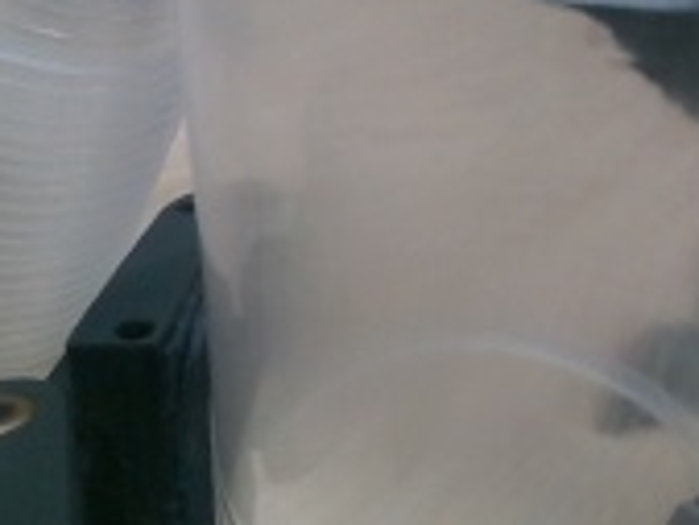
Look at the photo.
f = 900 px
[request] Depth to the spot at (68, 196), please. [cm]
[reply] Around 18.8 centimetres
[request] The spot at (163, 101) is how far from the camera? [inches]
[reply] Around 7.5 inches
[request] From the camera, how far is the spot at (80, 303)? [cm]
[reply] Around 22.4 centimetres
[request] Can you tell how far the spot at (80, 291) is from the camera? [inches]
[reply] Around 8.7 inches
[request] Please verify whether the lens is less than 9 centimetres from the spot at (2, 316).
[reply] No
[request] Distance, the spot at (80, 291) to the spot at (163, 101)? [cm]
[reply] Around 5.5 centimetres
